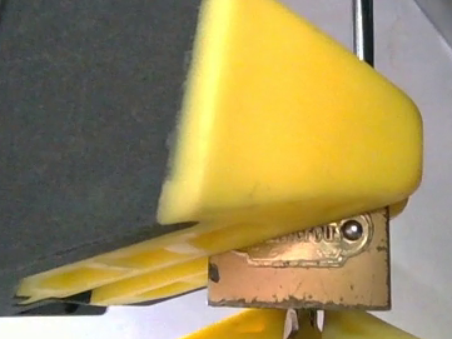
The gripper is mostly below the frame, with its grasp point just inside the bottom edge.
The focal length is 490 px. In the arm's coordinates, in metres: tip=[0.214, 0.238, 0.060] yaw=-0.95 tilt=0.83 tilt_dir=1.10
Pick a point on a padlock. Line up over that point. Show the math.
Padlock: pixel (302, 277)
Spot straight below the gripper: (383, 312)
Gap right in the image: about 0.009 m (as if seen from straight overhead; perspective puts the point's pixel left of the landing spot)
Gap up in the image: about 0.009 m
Image right, in the arm's axes = (cos(yaw), sin(yaw)) = (cos(-0.95), sin(-0.95)) = (0.582, -0.813)
Image up, in the arm's axes = (-sin(yaw), cos(yaw)) = (0.813, 0.582)
Move = gap right * image right + gap up * image up = 0.009 * (0.582, -0.813) + 0.009 * (0.813, 0.582) = (0.013, -0.002) m
Goal = tip + move = (0.214, 0.238) + (0.013, -0.002) = (0.227, 0.236) m
Length of the move = sqrt(0.013^2 + (-0.002)^2) = 0.013 m
Lined up already (within 0.02 m)? 0.013 < 0.02, so yes
